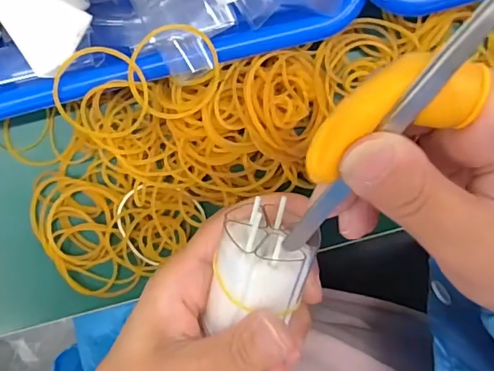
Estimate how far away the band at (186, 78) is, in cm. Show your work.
Edge pixels: (172, 24), (172, 119)
Real span: about 4.5 cm
Span in the image = 119 - 24 = 95 px
Focal length: about 470 px
Depth = focal length * real span / span in the image = 470 * 4.5 / 95 = 22.3 cm
